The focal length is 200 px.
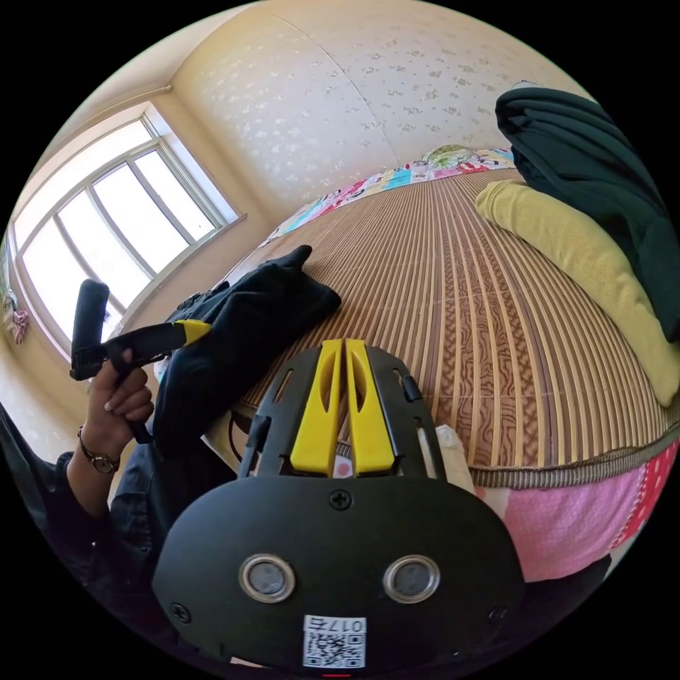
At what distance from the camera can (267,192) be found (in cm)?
155.6

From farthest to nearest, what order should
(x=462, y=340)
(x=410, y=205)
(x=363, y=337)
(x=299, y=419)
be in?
(x=410, y=205)
(x=363, y=337)
(x=462, y=340)
(x=299, y=419)

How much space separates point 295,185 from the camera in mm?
1445

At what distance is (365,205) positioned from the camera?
2.007ft

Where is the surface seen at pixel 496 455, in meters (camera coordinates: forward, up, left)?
(0.078, -0.059, -0.086)

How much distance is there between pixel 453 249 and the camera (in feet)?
0.731

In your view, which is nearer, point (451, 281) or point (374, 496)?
point (374, 496)

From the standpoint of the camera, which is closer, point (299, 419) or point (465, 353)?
point (299, 419)

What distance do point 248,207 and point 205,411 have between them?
2.159 meters

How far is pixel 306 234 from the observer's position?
690 millimetres

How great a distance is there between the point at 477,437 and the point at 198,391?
0.850 feet

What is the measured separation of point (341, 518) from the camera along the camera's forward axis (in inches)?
1.56

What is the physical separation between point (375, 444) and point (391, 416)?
14 mm

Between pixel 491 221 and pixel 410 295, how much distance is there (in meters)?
0.193

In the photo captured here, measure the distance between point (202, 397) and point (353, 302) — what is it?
8.46 inches

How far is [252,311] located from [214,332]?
0.163 feet

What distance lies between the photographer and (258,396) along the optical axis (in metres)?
0.206

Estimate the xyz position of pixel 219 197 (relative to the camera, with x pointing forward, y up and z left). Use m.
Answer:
(1.381, 1.437, 1.146)

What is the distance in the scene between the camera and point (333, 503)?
0.045m

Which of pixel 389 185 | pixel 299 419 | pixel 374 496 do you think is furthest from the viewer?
pixel 389 185

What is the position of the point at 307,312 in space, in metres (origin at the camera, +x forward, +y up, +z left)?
(0.240, 0.044, 0.038)

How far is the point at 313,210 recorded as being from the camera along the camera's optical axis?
1.198m

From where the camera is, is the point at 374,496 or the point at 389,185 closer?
the point at 374,496
